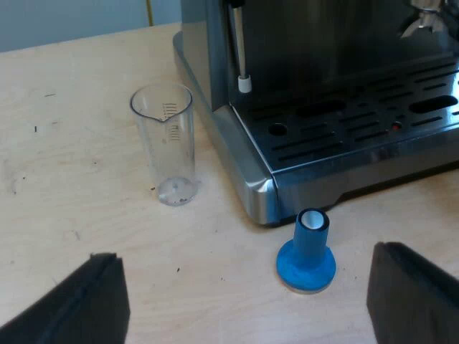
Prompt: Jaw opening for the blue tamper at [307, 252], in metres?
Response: about 0.04 m

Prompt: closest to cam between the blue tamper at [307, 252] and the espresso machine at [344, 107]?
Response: the blue tamper

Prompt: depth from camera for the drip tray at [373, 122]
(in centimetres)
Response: about 43 cm

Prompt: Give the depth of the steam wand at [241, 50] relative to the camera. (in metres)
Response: about 0.40 m

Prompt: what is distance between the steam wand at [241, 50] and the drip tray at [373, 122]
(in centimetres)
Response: about 15 cm

